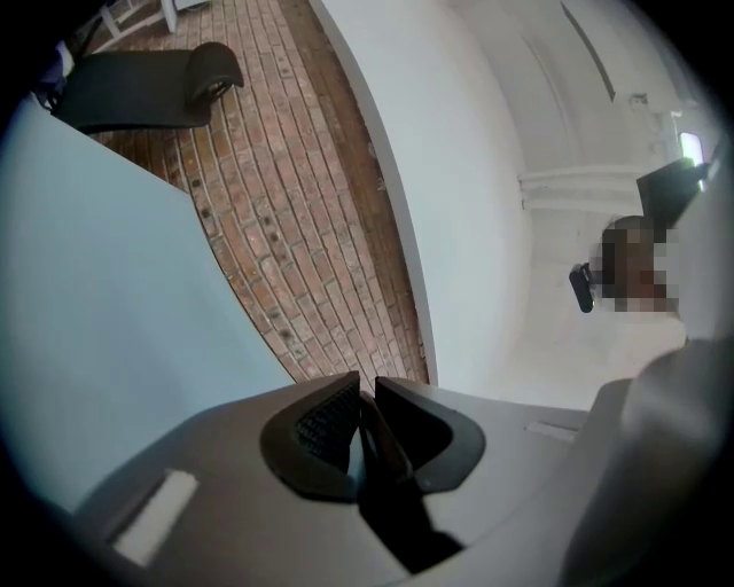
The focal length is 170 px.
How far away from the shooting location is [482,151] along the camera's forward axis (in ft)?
2.427

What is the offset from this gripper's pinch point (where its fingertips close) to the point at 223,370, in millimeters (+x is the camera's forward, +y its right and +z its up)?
(173, -308, -114)

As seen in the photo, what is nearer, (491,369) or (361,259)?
(361,259)

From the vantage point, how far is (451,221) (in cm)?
70.3

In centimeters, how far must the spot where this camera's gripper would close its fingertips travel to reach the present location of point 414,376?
114.8

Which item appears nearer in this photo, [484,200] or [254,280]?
[254,280]

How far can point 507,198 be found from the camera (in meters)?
0.960

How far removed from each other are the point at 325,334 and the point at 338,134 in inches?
32.16

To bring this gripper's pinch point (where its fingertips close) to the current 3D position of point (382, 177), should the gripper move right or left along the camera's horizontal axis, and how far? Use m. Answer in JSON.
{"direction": "right", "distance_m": 0.061}

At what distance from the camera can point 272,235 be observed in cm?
53.3

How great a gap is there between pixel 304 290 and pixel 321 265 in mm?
115

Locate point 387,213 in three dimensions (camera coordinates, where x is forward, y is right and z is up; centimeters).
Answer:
(71.1, 9.0, 33.6)

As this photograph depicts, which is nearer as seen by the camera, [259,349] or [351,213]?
[259,349]

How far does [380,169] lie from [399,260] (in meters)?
0.418

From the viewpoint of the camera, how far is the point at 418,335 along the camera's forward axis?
98.2cm

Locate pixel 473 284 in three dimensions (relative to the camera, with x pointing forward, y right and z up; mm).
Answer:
(883, 598, 35)

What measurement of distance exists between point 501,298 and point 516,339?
2.811 feet

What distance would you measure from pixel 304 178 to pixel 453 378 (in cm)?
137.9

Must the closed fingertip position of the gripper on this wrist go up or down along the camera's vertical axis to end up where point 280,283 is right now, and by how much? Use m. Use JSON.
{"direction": "up", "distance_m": 0.080}

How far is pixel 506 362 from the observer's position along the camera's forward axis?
150.7 cm

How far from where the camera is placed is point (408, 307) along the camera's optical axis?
2.935ft

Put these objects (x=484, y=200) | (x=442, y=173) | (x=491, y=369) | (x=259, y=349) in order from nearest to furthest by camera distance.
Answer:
(x=259, y=349) < (x=442, y=173) < (x=484, y=200) < (x=491, y=369)

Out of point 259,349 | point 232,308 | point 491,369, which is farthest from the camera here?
point 491,369

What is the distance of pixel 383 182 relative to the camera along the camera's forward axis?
2.191 ft

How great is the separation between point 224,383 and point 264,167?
637 mm

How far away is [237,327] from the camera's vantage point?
0.445m

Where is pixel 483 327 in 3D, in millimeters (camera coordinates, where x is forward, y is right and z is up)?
(1061, 814, -253)
